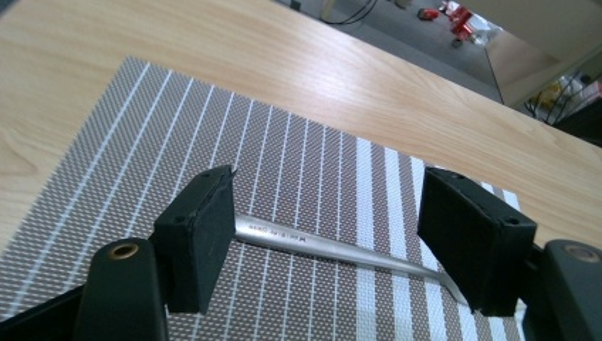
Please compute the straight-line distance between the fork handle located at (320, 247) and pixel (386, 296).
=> The distance is about 45 mm.
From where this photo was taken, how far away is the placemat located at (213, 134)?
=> It's roughly 176 mm from the lens.
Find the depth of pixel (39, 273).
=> Depth: 118 mm.
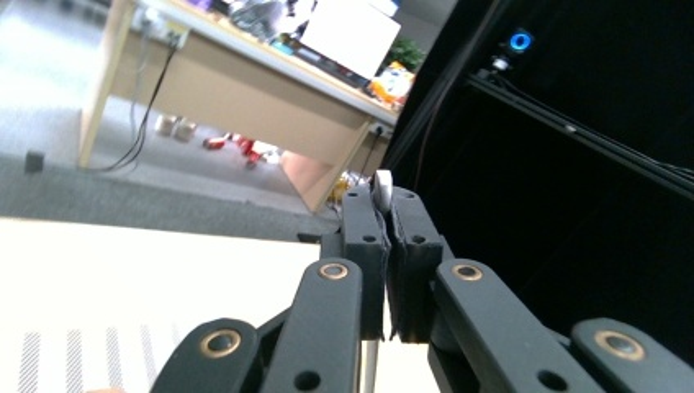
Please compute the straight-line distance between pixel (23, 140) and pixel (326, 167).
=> The distance is about 1395 mm.
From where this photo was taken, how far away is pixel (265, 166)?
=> It's roughly 2433 mm from the lens.
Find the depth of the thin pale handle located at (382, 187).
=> Depth: 104 mm.
